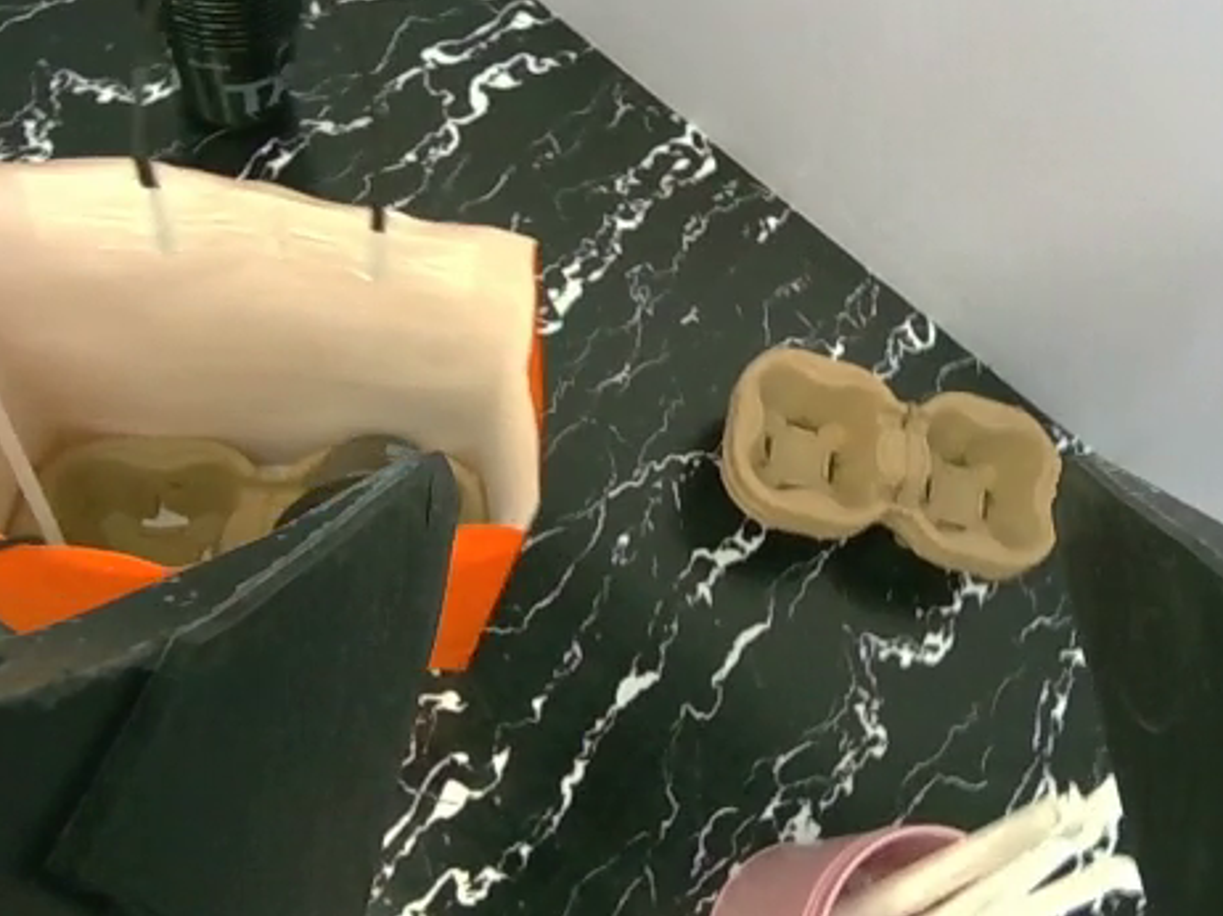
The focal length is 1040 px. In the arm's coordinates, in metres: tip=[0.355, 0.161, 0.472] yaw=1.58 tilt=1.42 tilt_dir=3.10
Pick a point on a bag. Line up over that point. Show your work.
Bag: at (146, 300)
Where the gripper would land: (473, 821)
Offset right in the image ≈ -0.165 m
Offset up in the image ≈ 0.165 m
Image right, in the arm's axes = (cos(yaw), sin(yaw)) = (cos(1.58), sin(1.58)) = (-0.009, 1.000)
Image up, in the arm's axes = (-sin(yaw), cos(yaw)) = (-1.000, -0.009)
Move = offset right × image right + offset up × image up = -0.165 × (-0.009, 1.000) + 0.165 × (-1.000, -0.009) = (-0.164, -0.166) m
Target = tip + move = (0.355, 0.161) + (-0.164, -0.166) = (0.191, -0.005) m
Distance to move = √((-0.164)² + (-0.166)²) = 0.233 m
Lined up before the move (within 0.02 m)? 0.233 ≥ 0.02, so no
